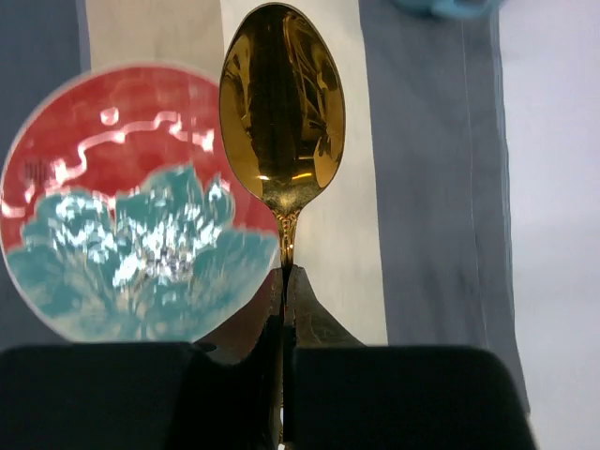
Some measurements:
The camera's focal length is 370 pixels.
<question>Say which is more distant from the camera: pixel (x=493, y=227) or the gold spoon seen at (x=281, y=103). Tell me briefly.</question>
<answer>Pixel (x=493, y=227) is more distant.</answer>
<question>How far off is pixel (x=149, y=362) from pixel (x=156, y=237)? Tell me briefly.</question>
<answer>Approximately 27.0 centimetres.</answer>
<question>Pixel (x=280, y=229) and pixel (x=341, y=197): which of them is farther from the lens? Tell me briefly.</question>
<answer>I'd go with pixel (x=341, y=197).</answer>
